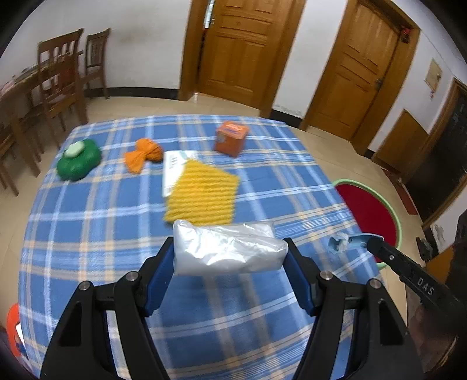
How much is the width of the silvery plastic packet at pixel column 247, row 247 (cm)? Something like 3.1 cm.
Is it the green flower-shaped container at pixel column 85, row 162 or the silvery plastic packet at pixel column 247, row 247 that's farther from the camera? The more distant is the green flower-shaped container.
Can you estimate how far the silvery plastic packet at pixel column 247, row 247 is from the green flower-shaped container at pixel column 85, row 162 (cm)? It comes to 28.1 cm.
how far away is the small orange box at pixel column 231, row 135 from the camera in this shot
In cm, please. It's roughly 28.2 cm from the lens.
